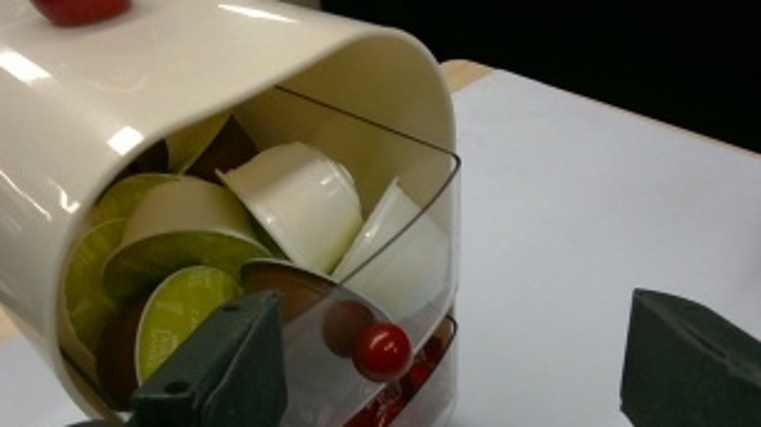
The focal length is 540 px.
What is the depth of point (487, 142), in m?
0.48
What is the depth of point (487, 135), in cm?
49.1
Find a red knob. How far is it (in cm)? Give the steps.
Position in the image: (380, 353)
Endpoints: (357, 339), (410, 366)
Span in the image = sqrt((410 - 357)^2 + (366 - 339)^2) = 59 px
Actual span: about 1.7 cm
Depth = focal length * actual span / span in the image = 540 * 1.7 / 59 = 15.6 cm
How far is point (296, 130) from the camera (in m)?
0.20
